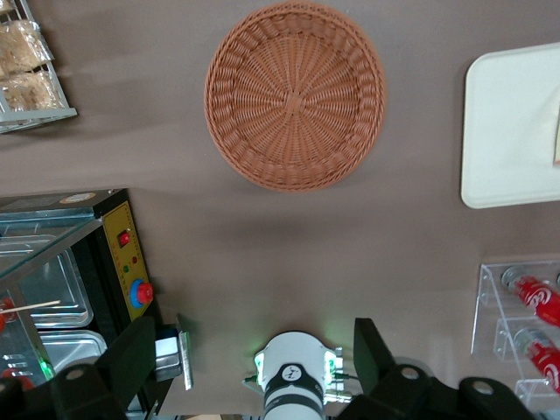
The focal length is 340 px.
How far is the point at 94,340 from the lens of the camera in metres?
0.678

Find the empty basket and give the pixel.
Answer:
(296, 94)

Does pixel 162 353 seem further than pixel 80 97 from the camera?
Yes

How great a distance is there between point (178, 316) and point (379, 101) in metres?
0.624

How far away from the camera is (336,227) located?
0.681 metres

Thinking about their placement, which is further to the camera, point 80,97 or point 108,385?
point 80,97

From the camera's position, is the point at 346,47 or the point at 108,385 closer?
the point at 108,385

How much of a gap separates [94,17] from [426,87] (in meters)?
0.580

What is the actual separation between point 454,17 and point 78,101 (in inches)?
26.33

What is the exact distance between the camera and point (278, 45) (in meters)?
0.560

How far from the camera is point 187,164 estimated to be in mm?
655

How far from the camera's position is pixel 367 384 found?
123mm

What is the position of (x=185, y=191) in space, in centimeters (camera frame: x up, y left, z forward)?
(4.7, 19.4, 67.5)

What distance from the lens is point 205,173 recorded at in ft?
2.164

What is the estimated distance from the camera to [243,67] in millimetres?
574

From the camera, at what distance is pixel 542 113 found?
1.897ft

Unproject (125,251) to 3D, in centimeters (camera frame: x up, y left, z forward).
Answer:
(-7.1, 30.3, 65.3)

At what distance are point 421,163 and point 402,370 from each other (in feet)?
1.909
